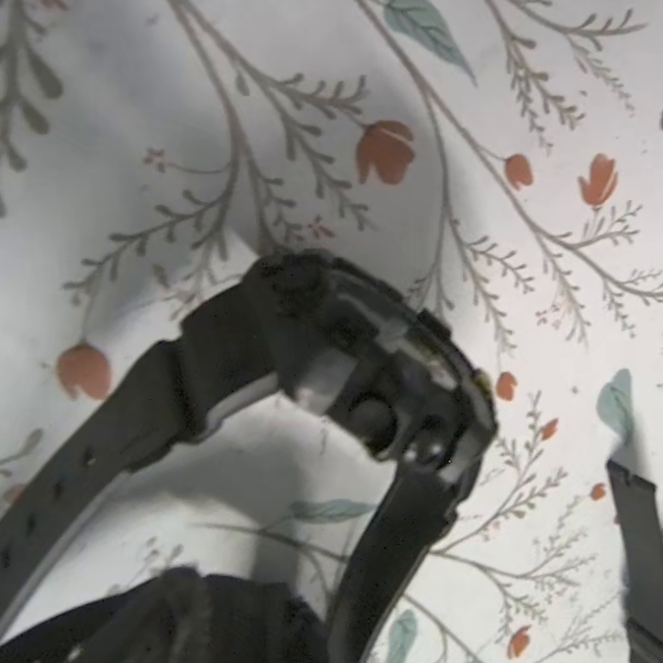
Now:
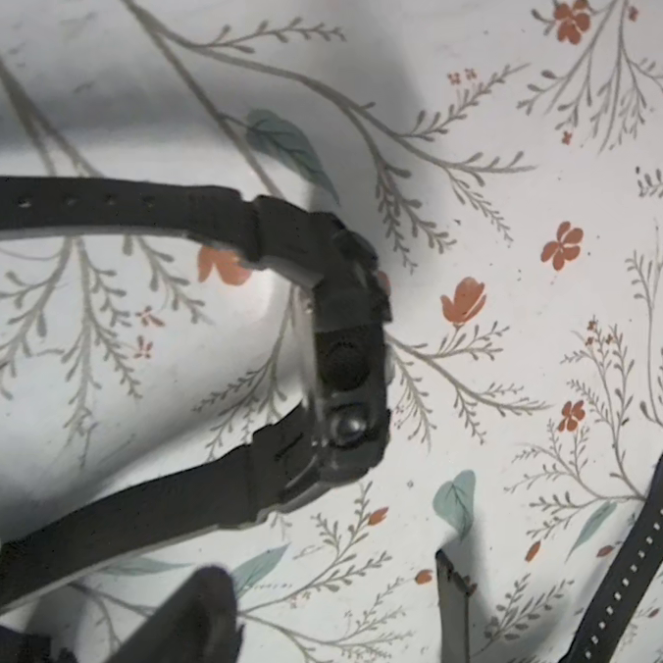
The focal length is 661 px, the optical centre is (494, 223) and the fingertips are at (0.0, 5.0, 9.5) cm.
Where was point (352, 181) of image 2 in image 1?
[484, 57]
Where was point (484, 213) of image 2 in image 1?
[605, 81]
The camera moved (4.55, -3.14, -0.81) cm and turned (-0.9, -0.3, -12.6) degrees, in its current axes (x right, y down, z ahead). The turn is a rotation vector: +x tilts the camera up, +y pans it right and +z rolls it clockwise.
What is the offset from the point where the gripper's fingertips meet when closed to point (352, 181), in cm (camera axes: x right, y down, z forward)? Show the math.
Match in image 1: (484, 57)
Lens distortion: small
Without the rotation = (484, 57) rotated by (0.9, 0.3, 12.6) degrees = (525, 48)
Shift in x = 525 - 352 = 173 px
Pixels from centre = 525 - 494 = 31 px
Depth = (focal length · move right - pixels from centre · move ahead) / shift = (661 · 4.55 - 31 · (-0.81)) / 173 = (3007.55 - (-25.11)) / 173 = 3032.66 / 173 = 17.5 cm
Right of the camera = (x - centre x) · depth / focal length = (352 - 494) · 17.5 / 661 = -3.8 cm
Down from the camera = (y - centre y) · depth / focal length = (181 - 223) · 17.5 / 661 = -1.1 cm
From the fingertips = (right, down, depth) - fingertips = (-3.8, -1.1, 17.5) - (0.0, 5.0, 9.5) = (-3.8, -6.1, 8.0) cm
Between the fingers? no
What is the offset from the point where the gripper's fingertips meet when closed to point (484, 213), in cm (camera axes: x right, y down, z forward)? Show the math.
Match in image 1: (605, 81)
Lens distortion: small
Without the rotation = (605, 81) rotated by (0.9, 0.3, 12.6) degrees = (638, 98)
Shift in x = 638 - 484 = 154 px
Pixels from centre = 638 - 494 = 144 px
Depth = (focal length · move right - pixels from centre · move ahead) / shift = (661 · 4.55 - 144 · (-0.81)) / 154 = (3007.55 - (-116.64)) / 154 = 3124.19 / 154 = 20.3 cm
Right of the camera = (x - centre x) · depth / focal length = (484 - 494) · 20.3 / 661 = -0.3 cm
Down from the camera = (y - centre y) · depth / focal length = (213 - 223) · 20.3 / 661 = -0.3 cm
From the fingertips = (right, down, depth) - fingertips = (-0.3, -0.3, 20.3) - (0.0, 5.0, 9.5) = (-0.3, -5.3, 10.8) cm
Between the fingers? no
